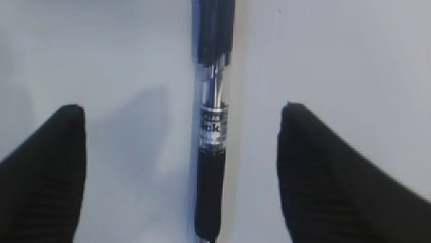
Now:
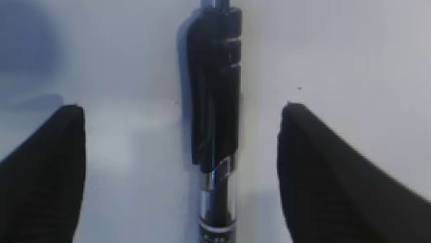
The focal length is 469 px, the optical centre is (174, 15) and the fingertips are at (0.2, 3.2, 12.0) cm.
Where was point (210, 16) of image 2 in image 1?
out of view
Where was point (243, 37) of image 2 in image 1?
out of view
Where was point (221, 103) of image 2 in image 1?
[221, 14]
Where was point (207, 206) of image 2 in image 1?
[207, 92]
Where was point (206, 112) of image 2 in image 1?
[210, 21]
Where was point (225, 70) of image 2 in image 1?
out of view
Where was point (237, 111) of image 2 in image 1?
[232, 21]
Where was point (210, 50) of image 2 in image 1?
out of view
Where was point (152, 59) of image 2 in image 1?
out of view
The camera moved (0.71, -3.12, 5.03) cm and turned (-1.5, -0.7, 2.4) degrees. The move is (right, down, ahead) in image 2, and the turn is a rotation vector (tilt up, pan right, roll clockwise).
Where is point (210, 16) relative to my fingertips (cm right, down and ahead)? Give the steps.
Match in image 1: out of view, so can't triangulate
Estimated depth ≈ 13.0 cm
Right of the camera = (x - centre x) * depth / focal length = (210 - 174) * 13.0 / 469 = 1.0 cm
Down from the camera = (y - centre y) * depth / focal length = (16 - 15) * 13.0 / 469 = 0.0 cm
From the fingertips = (right, down, depth) - fingertips = (1.0, 0.0, 13.0) - (0.2, 3.2, 12.0) = (0.8, -3.2, 1.0) cm
Between the fingers? no
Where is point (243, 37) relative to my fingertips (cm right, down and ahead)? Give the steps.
Match in image 1: out of view, so can't triangulate
Estimated depth ≈ 13.8 cm
Right of the camera = (x - centre x) * depth / focal length = (243 - 174) * 13.8 / 469 = 2.0 cm
Down from the camera = (y - centre y) * depth / focal length = (37 - 15) * 13.8 / 469 = 0.6 cm
From the fingertips = (right, down, depth) - fingertips = (2.0, 0.6, 13.8) - (0.2, 3.2, 12.0) = (1.8, -2.6, 1.8) cm
Between the fingers? no
